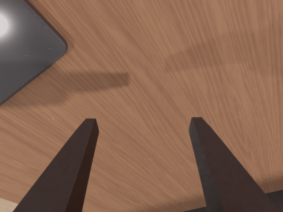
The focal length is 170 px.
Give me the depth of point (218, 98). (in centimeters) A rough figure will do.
20 cm
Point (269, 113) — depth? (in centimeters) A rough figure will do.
22 cm
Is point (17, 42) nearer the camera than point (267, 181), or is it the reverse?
point (17, 42)
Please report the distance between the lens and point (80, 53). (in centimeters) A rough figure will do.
16 cm
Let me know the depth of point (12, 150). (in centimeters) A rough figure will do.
25 cm
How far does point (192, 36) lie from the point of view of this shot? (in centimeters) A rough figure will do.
15 cm
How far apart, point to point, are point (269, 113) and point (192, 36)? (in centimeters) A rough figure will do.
15 cm
